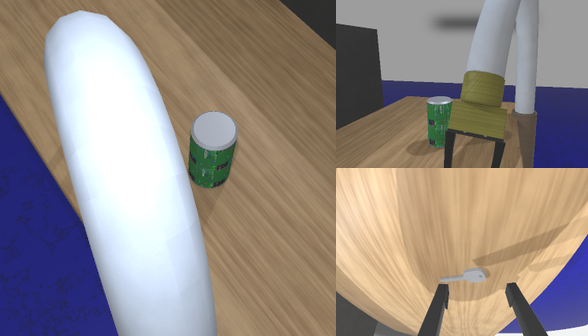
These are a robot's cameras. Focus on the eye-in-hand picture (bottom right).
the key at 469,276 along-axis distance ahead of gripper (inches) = 0.8
